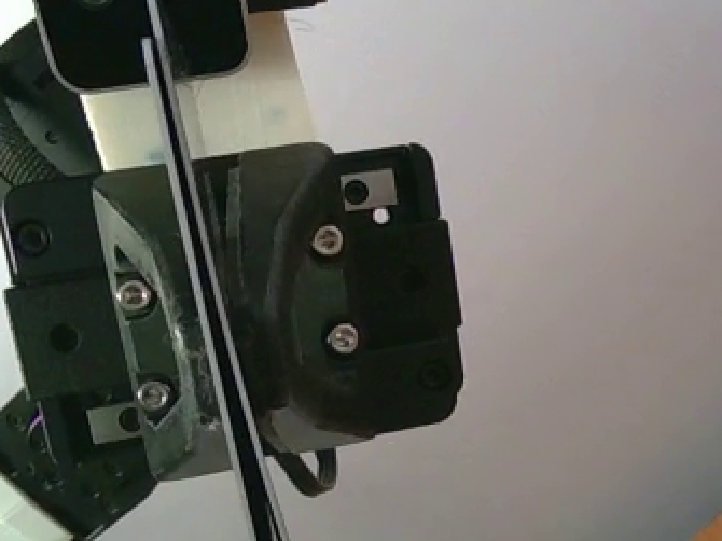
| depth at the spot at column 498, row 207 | 66.1 centimeters. |
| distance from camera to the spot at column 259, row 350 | 12.6 centimeters. |
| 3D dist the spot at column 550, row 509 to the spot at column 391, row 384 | 56.4 centimeters. |
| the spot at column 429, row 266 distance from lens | 20.7 centimeters. |
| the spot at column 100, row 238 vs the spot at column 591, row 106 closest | The spot at column 100, row 238. |
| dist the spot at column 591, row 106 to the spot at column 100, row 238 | 52.2 centimeters. |
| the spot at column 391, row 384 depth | 19.7 centimeters. |
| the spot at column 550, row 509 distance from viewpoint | 70.8 centimeters. |
